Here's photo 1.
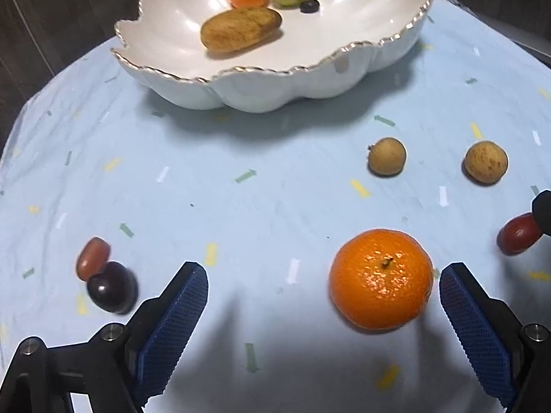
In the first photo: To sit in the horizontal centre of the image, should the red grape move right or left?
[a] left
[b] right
[b] right
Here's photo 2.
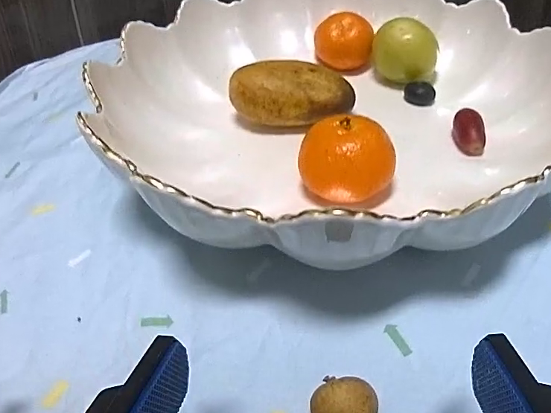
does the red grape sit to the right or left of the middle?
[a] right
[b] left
[a] right
